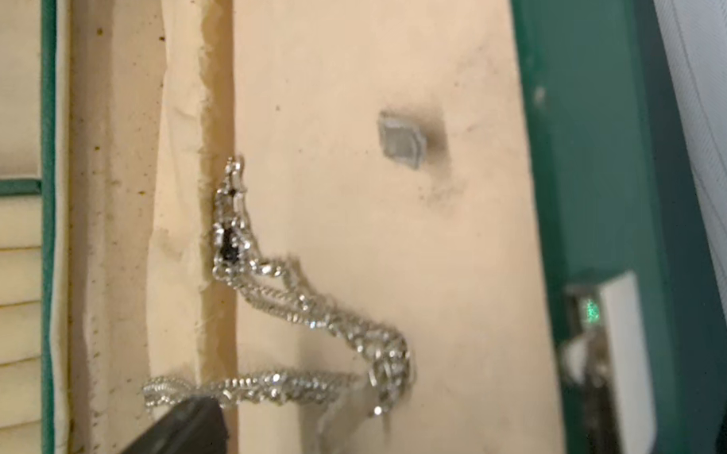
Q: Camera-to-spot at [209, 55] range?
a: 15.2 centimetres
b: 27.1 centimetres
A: a
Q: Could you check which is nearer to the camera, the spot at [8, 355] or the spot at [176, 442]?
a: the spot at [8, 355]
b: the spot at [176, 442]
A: b
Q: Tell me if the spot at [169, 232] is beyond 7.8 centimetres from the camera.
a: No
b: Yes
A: b
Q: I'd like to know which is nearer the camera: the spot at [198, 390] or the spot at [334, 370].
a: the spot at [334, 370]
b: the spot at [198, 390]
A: a
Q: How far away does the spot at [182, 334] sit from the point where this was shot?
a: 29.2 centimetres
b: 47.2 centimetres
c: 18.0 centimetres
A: c
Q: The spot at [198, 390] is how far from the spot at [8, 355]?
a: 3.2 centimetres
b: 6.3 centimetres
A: b
